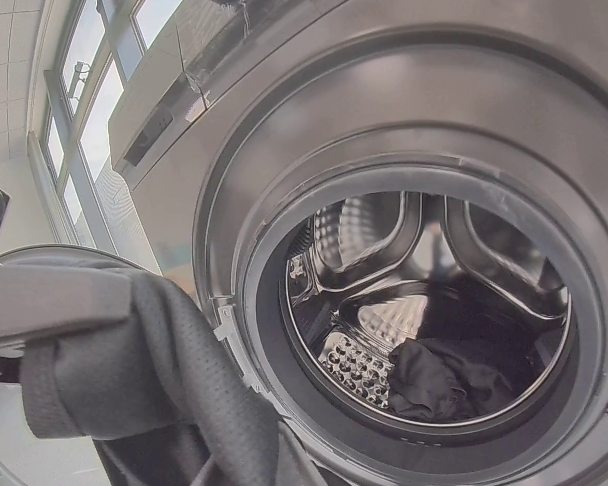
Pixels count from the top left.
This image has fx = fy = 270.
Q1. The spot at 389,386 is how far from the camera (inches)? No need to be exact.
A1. 14

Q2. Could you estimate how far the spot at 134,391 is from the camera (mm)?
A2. 55

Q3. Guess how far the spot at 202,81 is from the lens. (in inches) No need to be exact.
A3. 8

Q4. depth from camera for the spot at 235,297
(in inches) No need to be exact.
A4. 11

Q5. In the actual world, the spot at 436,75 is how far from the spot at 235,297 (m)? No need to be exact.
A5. 0.26

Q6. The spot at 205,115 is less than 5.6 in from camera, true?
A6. No

